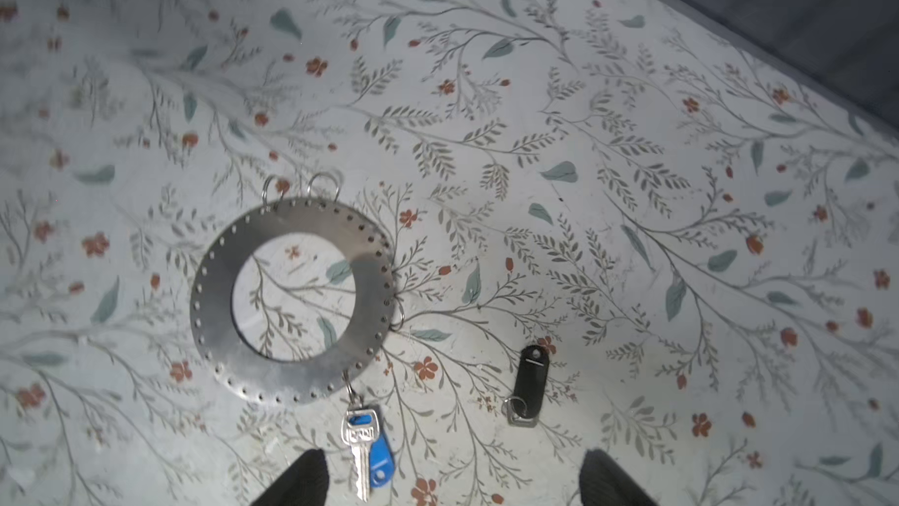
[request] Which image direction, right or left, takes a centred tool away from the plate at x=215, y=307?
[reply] right
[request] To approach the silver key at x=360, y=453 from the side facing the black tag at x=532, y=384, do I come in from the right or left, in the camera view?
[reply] right
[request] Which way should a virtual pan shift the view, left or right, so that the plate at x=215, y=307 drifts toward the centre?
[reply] left
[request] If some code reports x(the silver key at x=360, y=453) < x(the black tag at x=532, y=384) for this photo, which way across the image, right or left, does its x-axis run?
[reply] right
